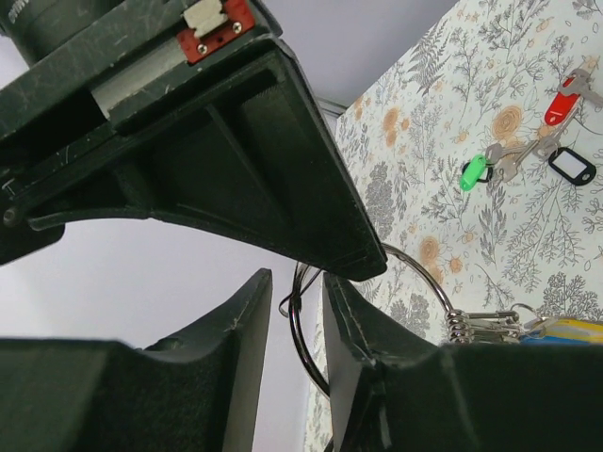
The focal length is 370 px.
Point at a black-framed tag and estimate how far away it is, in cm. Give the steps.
Pixel: (575, 169)
Edges: (564, 177), (579, 156)
Size in the image = sqrt((579 - 564)**2 + (177 - 156)**2) = 26 px
Actual size ~ 2.2 cm
Distance from the camera = focal length * actual size / size in the image = 370 * 2.2 / 26 = 31.3 cm
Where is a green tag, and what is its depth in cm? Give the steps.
Pixel: (476, 169)
Edges: (461, 189), (484, 157)
Size in the image = sqrt((484 - 461)**2 + (189 - 157)**2) = 39 px
Actual size ~ 4.7 cm
Distance from the camera = focal length * actual size / size in the image = 370 * 4.7 / 39 = 44.6 cm
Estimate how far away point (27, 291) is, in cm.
60.6
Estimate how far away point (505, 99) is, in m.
0.425
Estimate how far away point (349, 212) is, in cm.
11.7
